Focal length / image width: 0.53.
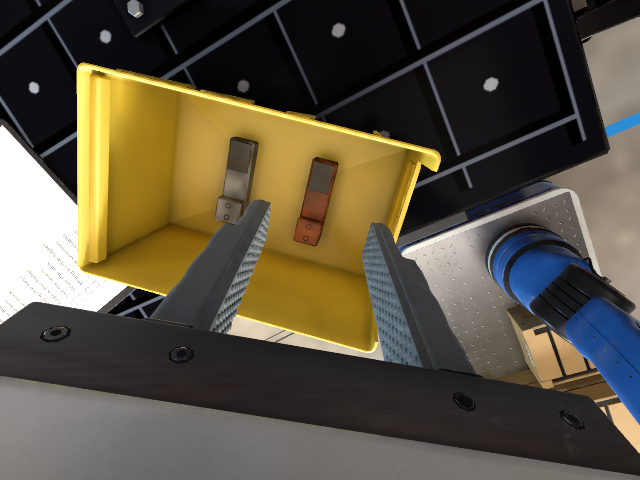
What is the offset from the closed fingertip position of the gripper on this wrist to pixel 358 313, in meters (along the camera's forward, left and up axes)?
(0.093, -0.034, -0.069)

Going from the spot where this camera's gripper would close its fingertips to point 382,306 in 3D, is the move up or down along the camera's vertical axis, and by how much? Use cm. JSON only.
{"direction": "down", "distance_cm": 3.4}

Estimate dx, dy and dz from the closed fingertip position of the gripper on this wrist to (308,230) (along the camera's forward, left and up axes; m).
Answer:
(0.124, 0.010, 0.003)

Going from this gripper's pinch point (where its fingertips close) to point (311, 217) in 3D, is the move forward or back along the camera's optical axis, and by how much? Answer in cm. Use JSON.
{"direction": "forward", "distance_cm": 13.2}

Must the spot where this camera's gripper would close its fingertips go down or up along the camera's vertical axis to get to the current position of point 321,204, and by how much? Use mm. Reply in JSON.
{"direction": "up", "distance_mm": 28}

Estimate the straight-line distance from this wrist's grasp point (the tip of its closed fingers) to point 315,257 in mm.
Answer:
164

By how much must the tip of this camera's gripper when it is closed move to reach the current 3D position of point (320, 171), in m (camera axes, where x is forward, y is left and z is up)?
(0.115, -0.002, 0.058)

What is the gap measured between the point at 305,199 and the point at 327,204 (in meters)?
0.022

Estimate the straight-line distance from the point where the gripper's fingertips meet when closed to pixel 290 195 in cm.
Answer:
15.2

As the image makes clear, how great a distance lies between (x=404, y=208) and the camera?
277 mm

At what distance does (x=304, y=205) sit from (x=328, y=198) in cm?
2.4

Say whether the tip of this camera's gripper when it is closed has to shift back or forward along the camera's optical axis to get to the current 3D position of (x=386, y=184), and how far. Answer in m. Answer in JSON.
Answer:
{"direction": "forward", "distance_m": 0.129}

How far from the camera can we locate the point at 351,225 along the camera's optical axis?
354mm

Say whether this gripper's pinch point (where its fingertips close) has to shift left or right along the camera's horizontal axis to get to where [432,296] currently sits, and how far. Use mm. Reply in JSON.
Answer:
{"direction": "right", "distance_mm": 45}

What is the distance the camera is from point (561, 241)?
883 millimetres

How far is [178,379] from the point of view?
64 mm

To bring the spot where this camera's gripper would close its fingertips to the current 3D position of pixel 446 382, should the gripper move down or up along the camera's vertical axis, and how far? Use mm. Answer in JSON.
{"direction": "down", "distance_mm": 37}

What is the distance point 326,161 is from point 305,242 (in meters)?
0.079

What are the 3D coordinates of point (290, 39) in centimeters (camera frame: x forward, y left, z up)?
(31.2, 2.6, 17.9)

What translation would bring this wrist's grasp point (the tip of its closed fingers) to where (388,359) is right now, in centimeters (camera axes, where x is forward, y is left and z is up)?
(-8.1, -2.6, -4.9)
